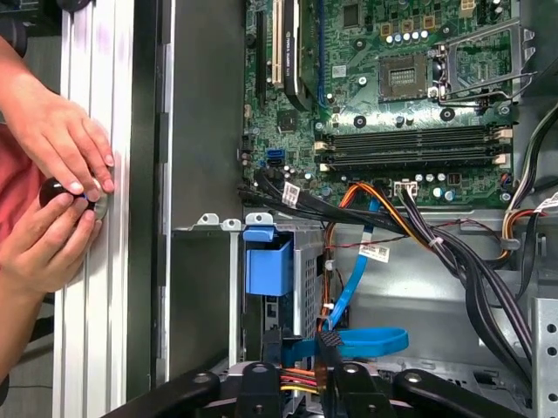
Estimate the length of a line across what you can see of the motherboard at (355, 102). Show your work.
Real span ≈ 24.6 cm
Opposite edges: (245, 101), (512, 105)
Span in the image = sqrt((512 - 245)^2 + (105 - 101)^2) = 267 px
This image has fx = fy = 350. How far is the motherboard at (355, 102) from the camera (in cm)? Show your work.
Distance from the camera = focal length * real span / span in the image = 350 * 24.6 / 267 = 32.2 cm
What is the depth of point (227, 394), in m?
0.105
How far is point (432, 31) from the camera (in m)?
0.308
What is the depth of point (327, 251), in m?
0.276
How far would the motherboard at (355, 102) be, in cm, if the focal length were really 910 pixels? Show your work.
Distance from the camera = focal length * real span / span in the image = 910 * 24.6 / 267 = 83.8 cm
